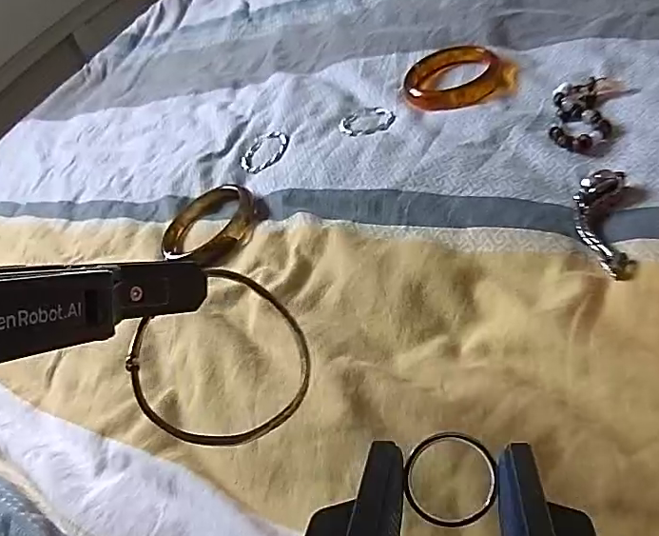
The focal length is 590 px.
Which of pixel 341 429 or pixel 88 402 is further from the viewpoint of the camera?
pixel 88 402

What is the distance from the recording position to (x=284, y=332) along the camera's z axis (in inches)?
11.44

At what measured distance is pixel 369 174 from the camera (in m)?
0.36

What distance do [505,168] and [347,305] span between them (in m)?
0.12

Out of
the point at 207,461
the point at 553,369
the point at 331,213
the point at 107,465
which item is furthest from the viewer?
the point at 331,213

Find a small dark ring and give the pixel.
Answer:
(452, 481)

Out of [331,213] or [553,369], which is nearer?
[553,369]

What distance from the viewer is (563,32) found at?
40.6 cm

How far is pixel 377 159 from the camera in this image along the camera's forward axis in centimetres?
37.0

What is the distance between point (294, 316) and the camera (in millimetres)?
296

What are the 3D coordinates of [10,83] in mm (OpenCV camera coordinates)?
(-933, -526, 1444)

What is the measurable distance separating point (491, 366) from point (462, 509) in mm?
63

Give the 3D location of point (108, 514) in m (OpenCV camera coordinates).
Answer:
(-0.112, 0.114, 0.253)

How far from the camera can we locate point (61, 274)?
126 millimetres

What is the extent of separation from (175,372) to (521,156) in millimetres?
228

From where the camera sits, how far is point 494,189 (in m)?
0.31

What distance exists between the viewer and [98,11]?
64.15 inches

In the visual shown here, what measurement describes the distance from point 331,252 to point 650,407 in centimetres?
18.9
